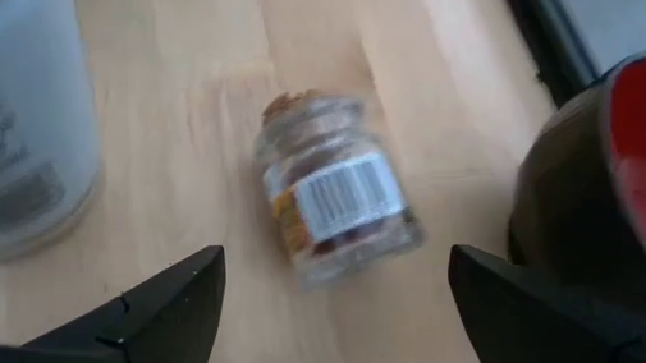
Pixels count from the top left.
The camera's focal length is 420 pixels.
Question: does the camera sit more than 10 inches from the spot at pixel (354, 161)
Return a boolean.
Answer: false

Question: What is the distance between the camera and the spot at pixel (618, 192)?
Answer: ~4.8 inches

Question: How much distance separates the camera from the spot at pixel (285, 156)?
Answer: ~5.0 inches

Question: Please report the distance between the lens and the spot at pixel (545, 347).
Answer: ~2.9 inches

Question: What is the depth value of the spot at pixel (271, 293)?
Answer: ~5.5 inches

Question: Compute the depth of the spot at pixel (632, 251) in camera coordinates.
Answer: ~4.6 inches

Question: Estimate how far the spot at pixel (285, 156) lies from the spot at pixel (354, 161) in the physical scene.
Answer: ~0.8 inches

